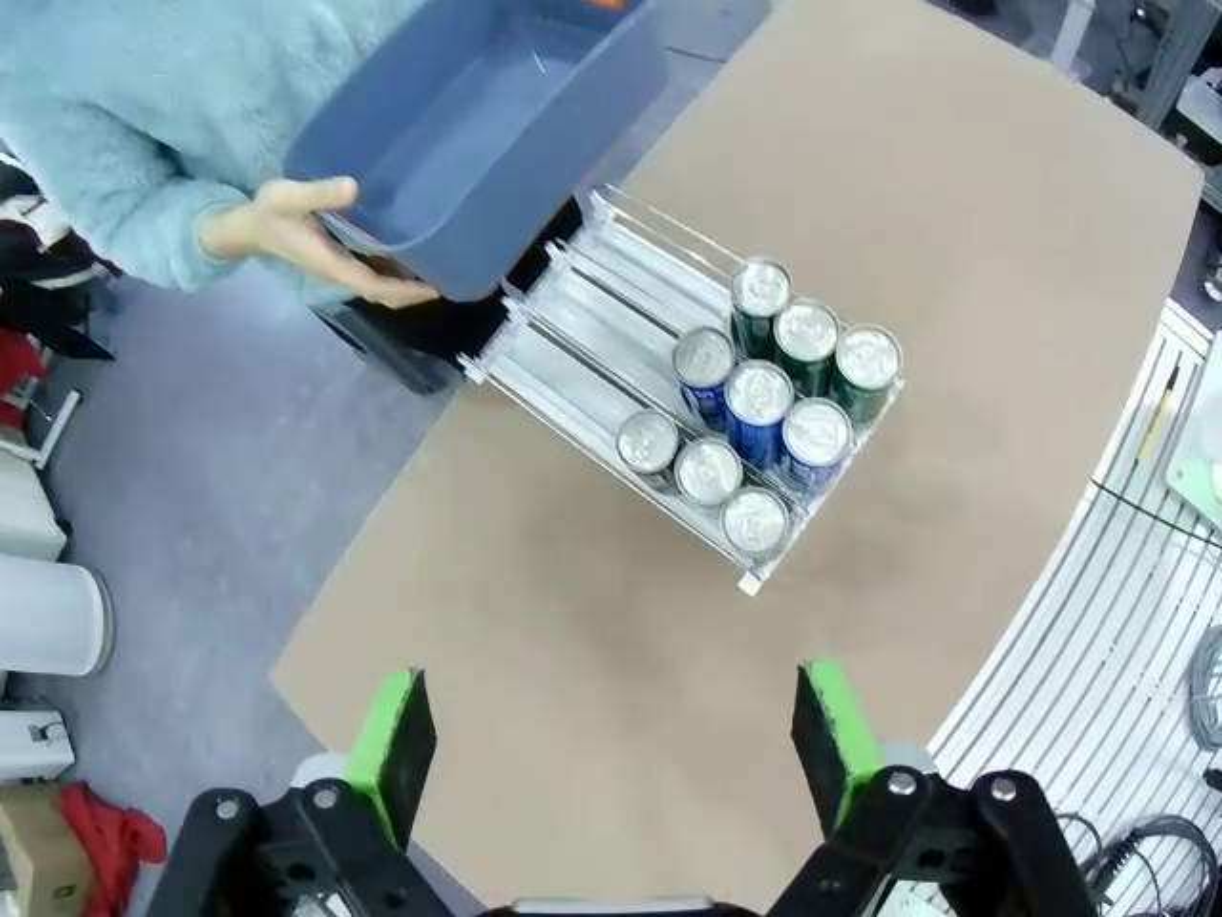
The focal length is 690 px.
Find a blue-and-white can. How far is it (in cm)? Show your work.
Location: (757, 390)
Edge pixels: (726, 415), (785, 415)
Apparent size = 785 - 726 = 59 px
Real size ≈ 4.5 cm
Depth = focal length × real size / apparent size = 690 × 4.5 / 59 = 52.6 cm
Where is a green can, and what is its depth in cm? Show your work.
Location: (804, 329)
Edge pixels: (776, 341), (832, 352)
Apparent size = √((832 - 776)² + (352 - 341)²) = 57 px
Real size ≈ 4.5 cm
Depth = focal length × real size / apparent size = 690 × 4.5 / 57 = 54.5 cm
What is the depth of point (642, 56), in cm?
43.8
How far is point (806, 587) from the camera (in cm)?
61.6
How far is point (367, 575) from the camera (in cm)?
72.4
